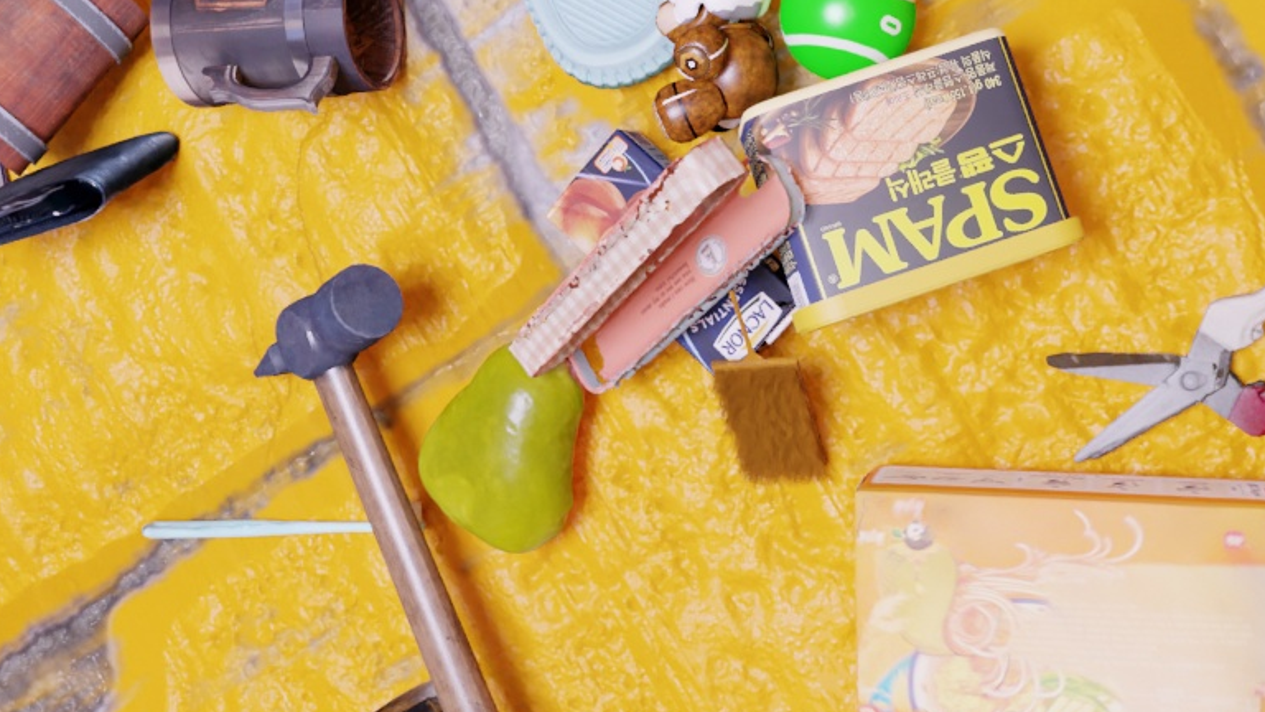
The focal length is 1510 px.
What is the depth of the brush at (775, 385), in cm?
73.7
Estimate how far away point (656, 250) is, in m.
0.682
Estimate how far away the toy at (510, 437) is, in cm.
79.7
